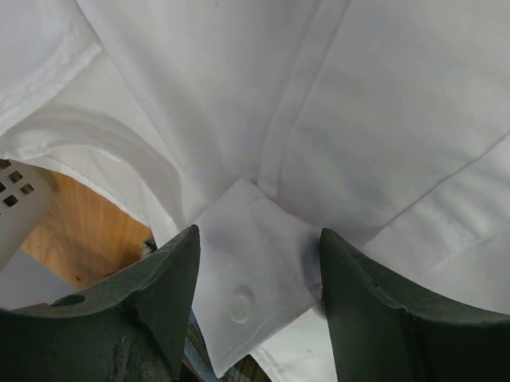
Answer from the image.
Express the button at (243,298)'s location in a fingertip-centered frame whose axes match the camera (x forward, y left, z up). Units: cm. -> [-1.0, 0.7, -2.5]
